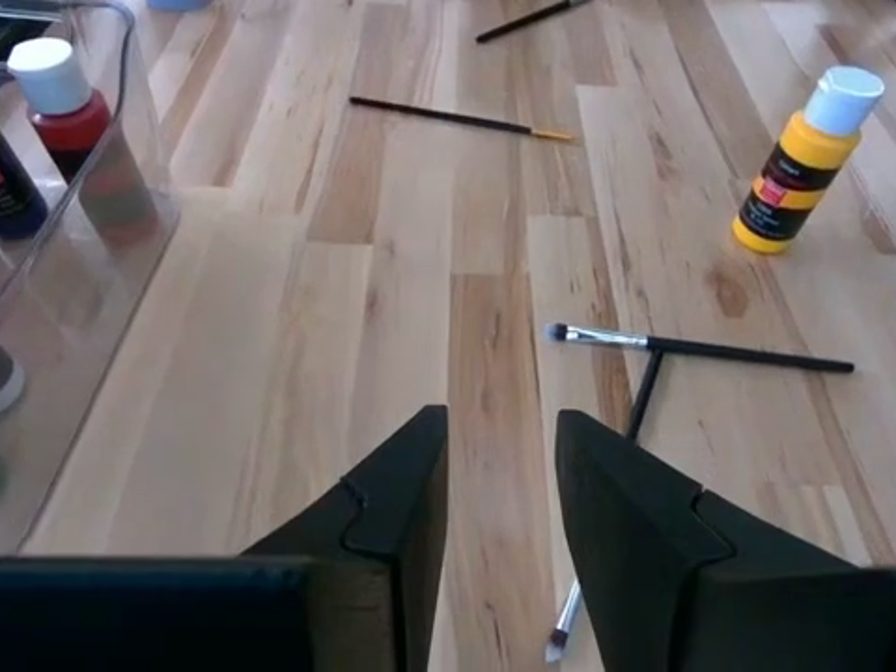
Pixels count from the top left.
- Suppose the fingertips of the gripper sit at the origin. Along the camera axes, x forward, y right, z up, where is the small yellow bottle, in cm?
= [18.2, 16.8, 11.8]
